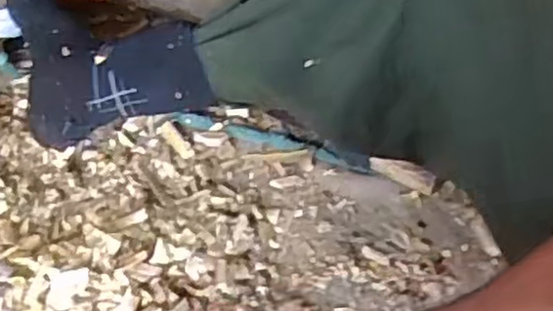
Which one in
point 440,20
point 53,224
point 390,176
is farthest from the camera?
point 390,176

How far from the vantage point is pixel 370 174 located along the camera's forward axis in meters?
0.736

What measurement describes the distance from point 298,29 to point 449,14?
117 millimetres

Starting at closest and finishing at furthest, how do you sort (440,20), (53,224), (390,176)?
(440,20), (53,224), (390,176)

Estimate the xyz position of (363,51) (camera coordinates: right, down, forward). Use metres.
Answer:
(0.069, -0.087, 0.584)

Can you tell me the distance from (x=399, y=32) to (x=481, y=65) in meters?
0.069

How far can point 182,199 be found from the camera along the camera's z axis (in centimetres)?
69.3

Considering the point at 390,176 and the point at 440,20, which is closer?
the point at 440,20

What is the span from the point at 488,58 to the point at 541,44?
3.8 centimetres

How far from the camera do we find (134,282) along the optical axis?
2.051 feet

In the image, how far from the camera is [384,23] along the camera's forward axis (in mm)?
574

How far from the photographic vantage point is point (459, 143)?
61.9 cm

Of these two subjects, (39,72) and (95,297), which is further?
(39,72)

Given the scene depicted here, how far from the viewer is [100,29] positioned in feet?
2.677

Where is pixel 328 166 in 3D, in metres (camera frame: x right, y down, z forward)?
(0.050, 0.009, 0.737)

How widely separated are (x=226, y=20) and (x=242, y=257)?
223mm

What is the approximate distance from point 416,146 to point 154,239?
0.249m

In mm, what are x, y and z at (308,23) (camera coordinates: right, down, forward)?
(25, -112, 586)

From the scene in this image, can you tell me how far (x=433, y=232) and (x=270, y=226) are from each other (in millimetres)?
155

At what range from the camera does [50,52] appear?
27.06 inches

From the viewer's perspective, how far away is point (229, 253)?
667 millimetres

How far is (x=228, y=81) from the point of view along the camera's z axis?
619 millimetres
